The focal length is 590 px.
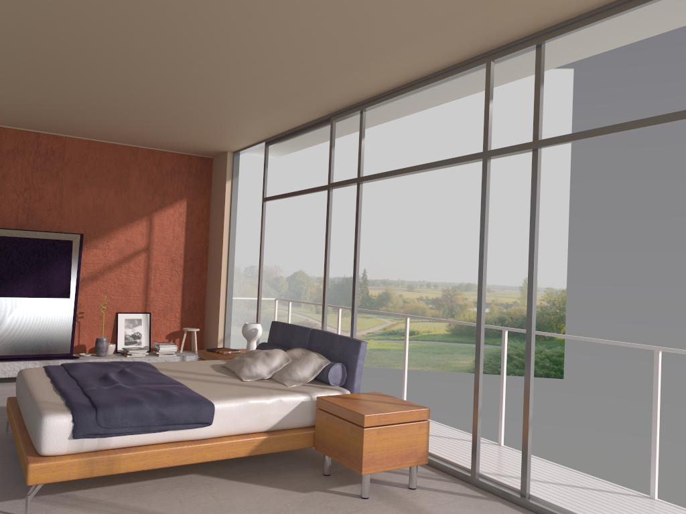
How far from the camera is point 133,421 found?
3.75 m

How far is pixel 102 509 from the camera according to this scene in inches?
140

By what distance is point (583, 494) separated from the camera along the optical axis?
397cm

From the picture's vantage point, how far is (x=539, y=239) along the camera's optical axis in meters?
24.3

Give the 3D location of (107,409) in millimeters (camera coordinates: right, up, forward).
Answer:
(-1463, -951, 3690)

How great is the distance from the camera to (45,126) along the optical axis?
291 inches

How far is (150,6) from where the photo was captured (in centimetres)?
385

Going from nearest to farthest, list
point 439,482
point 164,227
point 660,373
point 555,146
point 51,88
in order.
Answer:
point 660,373 → point 439,482 → point 51,88 → point 164,227 → point 555,146

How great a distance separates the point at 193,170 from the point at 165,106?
2565 mm

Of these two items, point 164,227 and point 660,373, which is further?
point 164,227

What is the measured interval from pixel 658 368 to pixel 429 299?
822 inches

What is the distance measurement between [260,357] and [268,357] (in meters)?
0.08

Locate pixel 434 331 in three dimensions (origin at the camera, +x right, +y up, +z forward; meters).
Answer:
(3.80, -3.10, 24.67)

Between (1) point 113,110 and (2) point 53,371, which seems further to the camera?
(1) point 113,110

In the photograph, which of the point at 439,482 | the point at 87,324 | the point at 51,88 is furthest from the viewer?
the point at 87,324

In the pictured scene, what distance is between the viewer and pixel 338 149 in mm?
25461

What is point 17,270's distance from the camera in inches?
282

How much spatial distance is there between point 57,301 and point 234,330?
60.9 ft

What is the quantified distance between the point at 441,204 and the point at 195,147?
58.0ft

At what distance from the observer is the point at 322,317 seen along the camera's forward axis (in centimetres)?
617

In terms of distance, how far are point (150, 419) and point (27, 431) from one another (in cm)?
98

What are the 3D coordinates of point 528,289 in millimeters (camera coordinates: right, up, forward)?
(1248, -218, 3988)

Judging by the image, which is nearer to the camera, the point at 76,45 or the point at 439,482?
the point at 439,482
